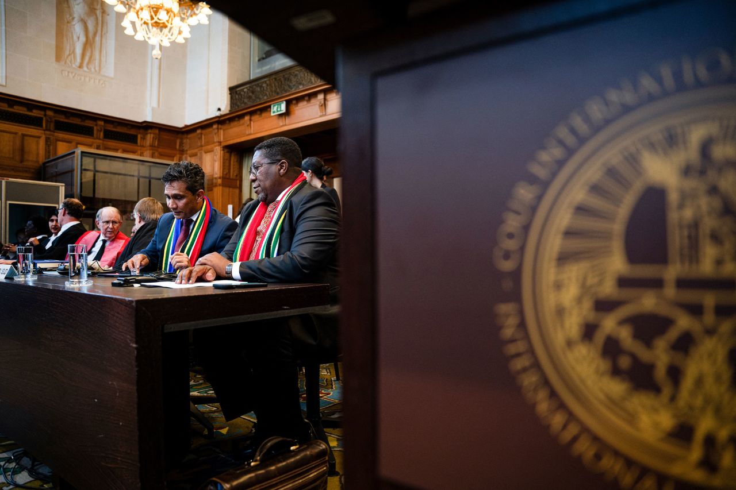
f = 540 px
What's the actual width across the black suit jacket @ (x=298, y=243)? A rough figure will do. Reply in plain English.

The black suit jacket @ (x=298, y=243) has a width of 0.5m.

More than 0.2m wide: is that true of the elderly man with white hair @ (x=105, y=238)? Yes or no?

Yes

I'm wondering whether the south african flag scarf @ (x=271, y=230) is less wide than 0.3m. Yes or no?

Yes

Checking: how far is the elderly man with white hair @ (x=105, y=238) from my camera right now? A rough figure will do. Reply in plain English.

From the lens, the elderly man with white hair @ (x=105, y=238) is about 4.7m away.

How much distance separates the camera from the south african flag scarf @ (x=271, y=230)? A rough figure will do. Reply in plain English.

From where the picture was taken, the south african flag scarf @ (x=271, y=230) is about 2.4m away.

